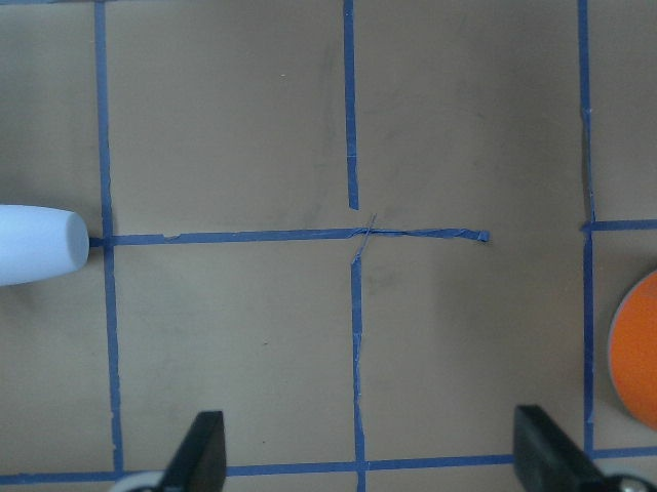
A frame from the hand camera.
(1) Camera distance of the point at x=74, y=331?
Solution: The camera is 478 mm from the point at x=74, y=331.
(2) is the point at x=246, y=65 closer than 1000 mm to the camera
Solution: yes
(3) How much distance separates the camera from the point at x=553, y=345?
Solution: The point at x=553, y=345 sits about 492 mm away.
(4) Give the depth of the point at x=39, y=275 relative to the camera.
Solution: Roughly 426 mm from the viewpoint.
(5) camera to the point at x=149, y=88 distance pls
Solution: I'd estimate 468 mm.
